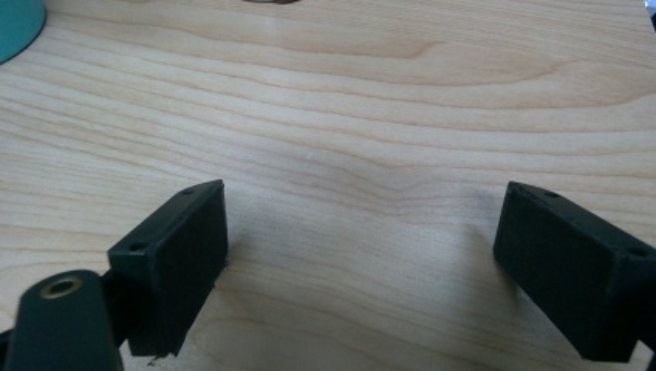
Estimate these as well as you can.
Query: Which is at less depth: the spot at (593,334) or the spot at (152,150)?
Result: spot at (593,334)
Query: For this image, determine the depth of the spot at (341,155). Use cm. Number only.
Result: 11.6
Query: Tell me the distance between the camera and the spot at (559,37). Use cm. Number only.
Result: 14.3
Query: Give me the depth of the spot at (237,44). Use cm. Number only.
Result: 14.3
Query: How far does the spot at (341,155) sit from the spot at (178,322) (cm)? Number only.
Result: 7.1
